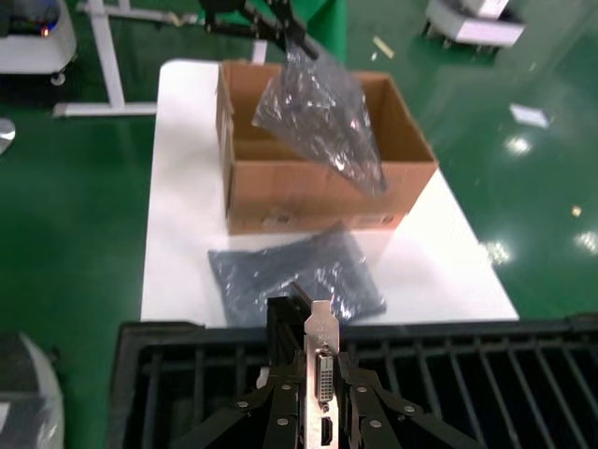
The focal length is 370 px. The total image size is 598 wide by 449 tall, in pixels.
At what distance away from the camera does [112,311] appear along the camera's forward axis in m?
1.179

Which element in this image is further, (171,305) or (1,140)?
(1,140)

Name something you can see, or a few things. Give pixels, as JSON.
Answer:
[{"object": "graphics card", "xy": [318, 359]}]

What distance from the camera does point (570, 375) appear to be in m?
0.429

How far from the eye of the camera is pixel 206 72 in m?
0.862

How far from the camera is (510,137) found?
231.9cm

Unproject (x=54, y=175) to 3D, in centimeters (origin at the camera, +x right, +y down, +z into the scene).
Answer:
(-98.8, -20.7, 145.4)

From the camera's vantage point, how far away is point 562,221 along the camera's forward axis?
1919 millimetres

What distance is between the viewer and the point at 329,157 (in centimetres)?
38.6

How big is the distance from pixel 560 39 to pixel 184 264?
4.555 m

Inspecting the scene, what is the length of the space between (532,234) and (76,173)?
6.932 ft

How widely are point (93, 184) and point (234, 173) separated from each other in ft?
4.076

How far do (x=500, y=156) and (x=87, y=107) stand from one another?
2.230m

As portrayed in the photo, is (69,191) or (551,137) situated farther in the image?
(551,137)

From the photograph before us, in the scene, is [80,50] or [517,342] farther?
[80,50]

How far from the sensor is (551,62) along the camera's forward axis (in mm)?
3221

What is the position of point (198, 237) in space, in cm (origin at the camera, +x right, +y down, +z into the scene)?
(-16.3, 1.6, 58.3)

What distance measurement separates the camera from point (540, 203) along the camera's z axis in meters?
1.970
